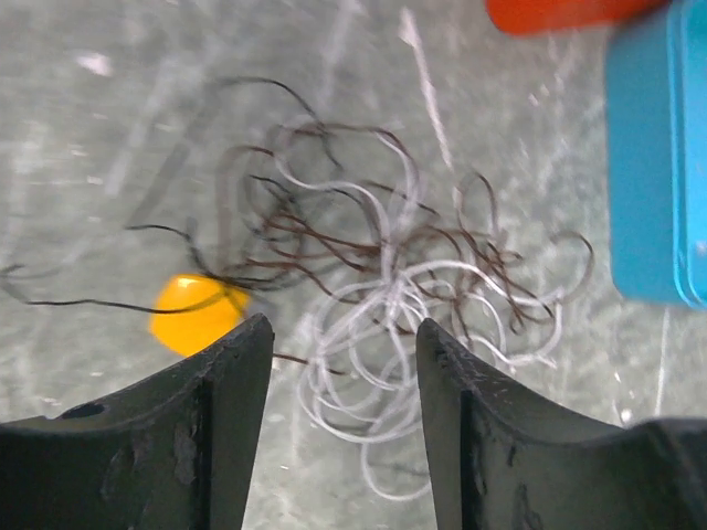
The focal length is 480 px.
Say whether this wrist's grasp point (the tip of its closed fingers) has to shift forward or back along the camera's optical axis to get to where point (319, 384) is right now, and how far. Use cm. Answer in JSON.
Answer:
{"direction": "forward", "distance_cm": 13.4}

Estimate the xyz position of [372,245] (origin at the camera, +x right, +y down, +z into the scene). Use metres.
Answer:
(0.012, -0.012, 0.288)

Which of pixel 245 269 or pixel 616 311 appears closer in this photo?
pixel 245 269

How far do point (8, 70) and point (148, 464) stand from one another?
0.27 metres

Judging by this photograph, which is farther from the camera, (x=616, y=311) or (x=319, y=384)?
(x=616, y=311)

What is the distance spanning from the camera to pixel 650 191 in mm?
286

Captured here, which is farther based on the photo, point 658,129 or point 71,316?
point 658,129

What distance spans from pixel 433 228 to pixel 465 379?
0.687 feet

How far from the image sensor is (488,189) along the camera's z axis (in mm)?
302

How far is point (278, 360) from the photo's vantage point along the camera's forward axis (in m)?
0.28

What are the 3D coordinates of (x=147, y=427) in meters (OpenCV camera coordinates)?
(-0.028, 0.023, 0.066)

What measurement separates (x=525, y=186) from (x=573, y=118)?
0.06 metres

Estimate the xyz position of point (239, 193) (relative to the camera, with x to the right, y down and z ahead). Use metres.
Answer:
(-0.065, -0.040, 0.272)

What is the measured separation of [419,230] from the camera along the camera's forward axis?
294 millimetres

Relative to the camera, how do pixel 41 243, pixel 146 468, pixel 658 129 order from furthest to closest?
pixel 658 129 → pixel 41 243 → pixel 146 468

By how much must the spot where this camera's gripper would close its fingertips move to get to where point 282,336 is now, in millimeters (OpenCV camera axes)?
(-38, 23, 130)

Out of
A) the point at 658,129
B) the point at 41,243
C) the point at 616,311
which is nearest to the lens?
the point at 41,243

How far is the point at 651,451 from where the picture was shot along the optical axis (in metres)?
0.04

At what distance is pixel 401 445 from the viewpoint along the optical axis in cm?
29.6

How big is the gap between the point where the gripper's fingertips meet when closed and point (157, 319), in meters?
0.14

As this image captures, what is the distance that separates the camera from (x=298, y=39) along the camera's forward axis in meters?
0.28

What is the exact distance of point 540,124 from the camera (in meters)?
0.31

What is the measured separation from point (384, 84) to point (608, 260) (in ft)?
0.62

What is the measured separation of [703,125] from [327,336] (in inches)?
11.94

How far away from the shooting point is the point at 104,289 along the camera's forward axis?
0.850 feet

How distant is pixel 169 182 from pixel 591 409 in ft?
1.01

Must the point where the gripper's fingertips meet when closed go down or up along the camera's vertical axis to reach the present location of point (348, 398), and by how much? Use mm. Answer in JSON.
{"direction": "down", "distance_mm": 62}
